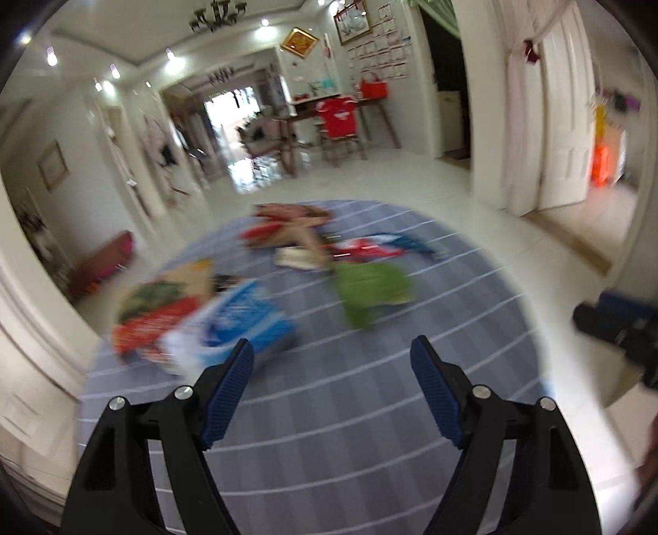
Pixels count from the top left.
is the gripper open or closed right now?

open, nothing between the fingers

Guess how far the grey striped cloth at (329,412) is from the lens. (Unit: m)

0.17 m.

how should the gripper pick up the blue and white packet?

pinch it gently by an edge so the packet doesn't get crushed or torn.

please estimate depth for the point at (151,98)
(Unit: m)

2.59 m.

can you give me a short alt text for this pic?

a two-fingered gripper reaches toward a striped tabletop scattered with colourful packets and cloth-like items in a bright tiled home.

